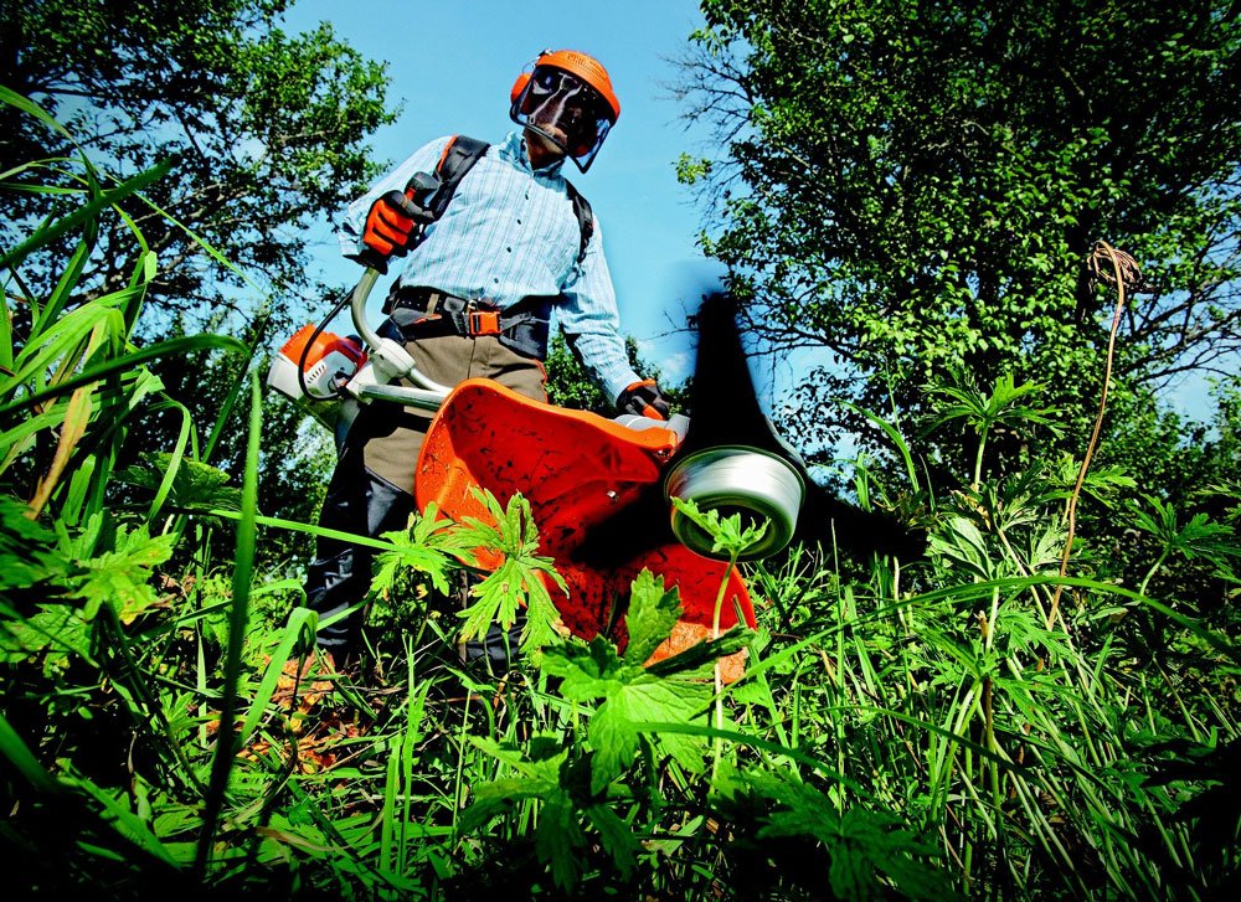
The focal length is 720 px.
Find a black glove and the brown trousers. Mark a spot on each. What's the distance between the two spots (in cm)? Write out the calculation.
Black glove: pixel (387, 230), depth ≈ 147.9 cm
Brown trousers: pixel (390, 479), depth ≈ 154.6 cm
Gap across the image ≈ 51.8 cm
Depth gap = 154.6 - 147.9 = 6.7 cm
Straight-line distance = sqrt(gap across the image^2 + depth gap^2) = sqrt(51.8^2 + 6.7^2) = 52.2 cm
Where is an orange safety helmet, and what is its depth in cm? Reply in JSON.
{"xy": [566, 103], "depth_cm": 190.9}
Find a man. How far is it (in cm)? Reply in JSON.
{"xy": [475, 308], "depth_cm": 172.7}
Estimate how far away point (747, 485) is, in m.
0.902
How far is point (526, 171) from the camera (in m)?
1.945
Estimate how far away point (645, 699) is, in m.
0.639
